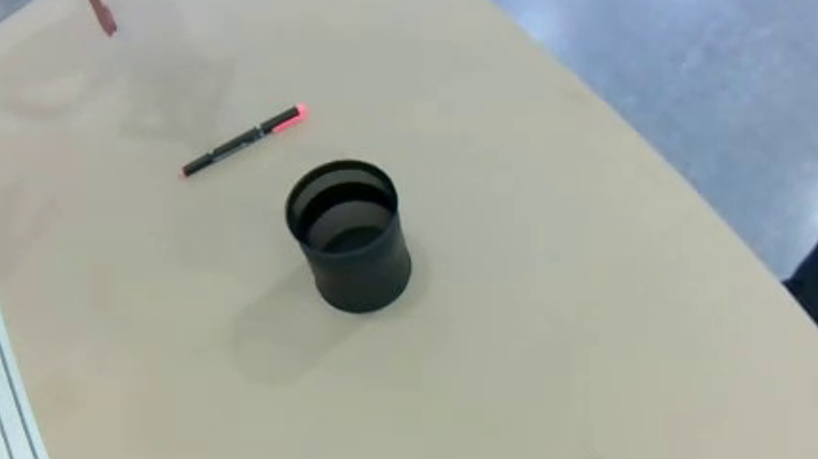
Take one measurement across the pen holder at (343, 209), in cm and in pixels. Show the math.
Real size ≈ 12.3 cm
Opposite edges: (321, 165), (387, 305)
Size in pixels = √((387 − 321)² + (305 − 165)²) = 155 px
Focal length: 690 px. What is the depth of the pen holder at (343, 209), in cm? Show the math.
Distance = focal length × real size ÷ size in pixels = 690 × 12.3 ÷ 155 = 54.8 cm
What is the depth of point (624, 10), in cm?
192.6
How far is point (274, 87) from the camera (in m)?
0.689
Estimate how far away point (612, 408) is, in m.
0.497
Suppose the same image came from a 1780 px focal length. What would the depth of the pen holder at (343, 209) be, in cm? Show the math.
Distance = focal length × real size ÷ size in pixels = 1780 × 12.3 ÷ 155 = 141.3 cm
